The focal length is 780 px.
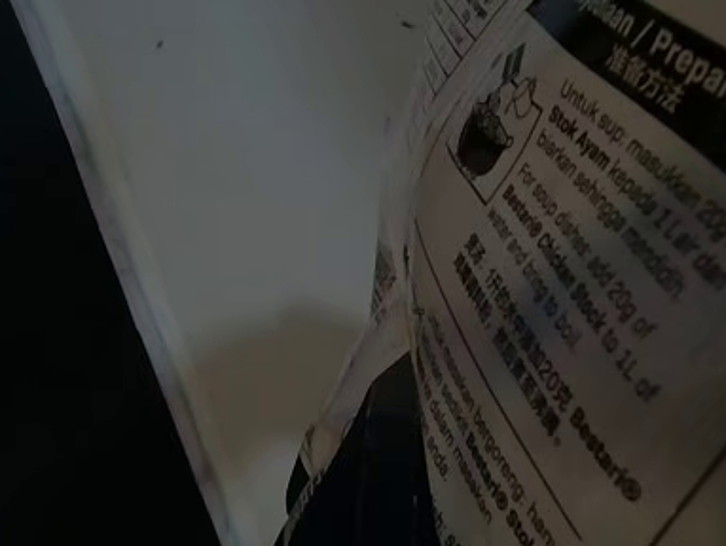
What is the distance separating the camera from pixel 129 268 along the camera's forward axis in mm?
638

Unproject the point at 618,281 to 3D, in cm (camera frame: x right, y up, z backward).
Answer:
(2.1, -0.1, -6.2)

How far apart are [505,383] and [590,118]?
0.083 ft

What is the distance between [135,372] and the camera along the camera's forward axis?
59.6cm

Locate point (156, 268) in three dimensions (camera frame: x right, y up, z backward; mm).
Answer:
(-164, 3, -642)

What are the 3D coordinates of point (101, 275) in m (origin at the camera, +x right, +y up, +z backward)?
(-0.194, -0.003, -0.602)

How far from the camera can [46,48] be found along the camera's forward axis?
0.62 meters

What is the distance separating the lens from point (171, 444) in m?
0.59

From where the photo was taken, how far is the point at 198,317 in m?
0.65

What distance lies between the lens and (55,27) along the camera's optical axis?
2.045 feet

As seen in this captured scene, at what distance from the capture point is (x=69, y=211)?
23.84 inches

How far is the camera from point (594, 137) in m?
0.07

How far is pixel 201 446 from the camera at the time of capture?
0.62m
